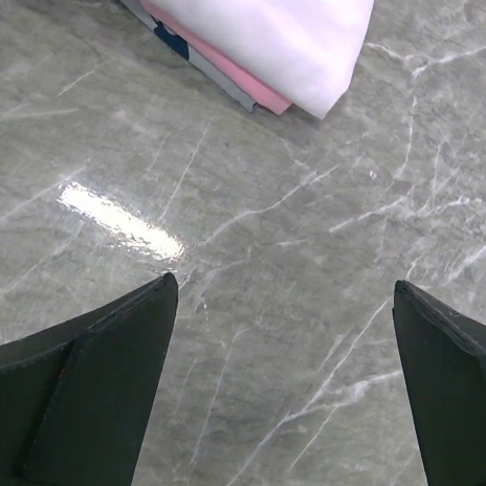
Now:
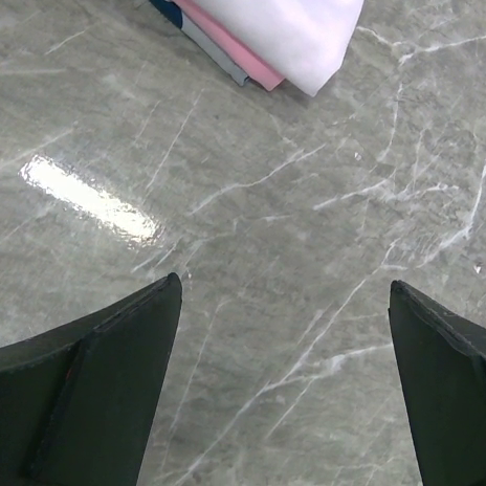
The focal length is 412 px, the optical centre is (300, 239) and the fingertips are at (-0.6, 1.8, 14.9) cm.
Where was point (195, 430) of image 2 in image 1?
[215, 464]
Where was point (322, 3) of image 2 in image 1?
[326, 26]
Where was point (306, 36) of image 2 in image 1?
[310, 59]
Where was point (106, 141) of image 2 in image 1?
[118, 176]
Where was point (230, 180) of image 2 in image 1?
[243, 207]
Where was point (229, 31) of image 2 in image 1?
[234, 60]
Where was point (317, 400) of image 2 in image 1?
[341, 429]
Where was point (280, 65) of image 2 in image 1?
[286, 90]
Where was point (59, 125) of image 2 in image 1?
[72, 163]
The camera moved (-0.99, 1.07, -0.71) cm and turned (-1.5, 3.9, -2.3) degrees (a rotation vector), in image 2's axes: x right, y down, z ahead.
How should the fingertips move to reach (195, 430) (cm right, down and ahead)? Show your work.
In image 1: (215, 464)
Lens distortion: small
Without the rotation = (215, 464) rotated by (1.5, -3.9, 2.3) degrees = (178, 450)
Parallax in y = 450 - 430 = 20 px
Pixels from centre = 450 - 239 = 211 px
Depth = (focal length * move down - pixels from centre * move ahead) / parallax = (412 * 1.07 - 211 * (-0.71)) / 20 = (440.84 - (-149.81)) / 20 = 590.65 / 20 = 29.5 cm
Right of the camera: about -7.6 cm
Down from the camera: about 13.9 cm
Offset = (right, down, depth) - fingertips = (-7.6, 13.9, 29.5) - (-0.6, 1.8, 14.9) = (-7.0, 12.1, 14.6) cm
Is that point where the fingertips would close? no
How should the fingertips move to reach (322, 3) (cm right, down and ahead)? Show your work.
In image 1: (326, 26)
Lens distortion: small
Without the rotation = (326, 26) rotated by (1.5, -3.9, 2.3) degrees = (307, 13)
Parallax in x = 307 - 322 = -15 px
Pixels from centre = 307 - 300 = 7 px
Depth = (focal length * move right - pixels from centre * move ahead) / parallax = (412 * (-0.99) - 7 * (-0.71)) / (-15) = (-407.88 - (-4.97)) / (-15) = -402.91 / (-15) = 26.9 cm
Right of the camera: about 1.5 cm
Down from the camera: about -15.6 cm
Offset = (right, down, depth) - fingertips = (1.5, -15.6, 26.9) - (-0.6, 1.8, 14.9) = (2.1, -17.4, 12.0) cm
Is that point where the fingertips would close? no
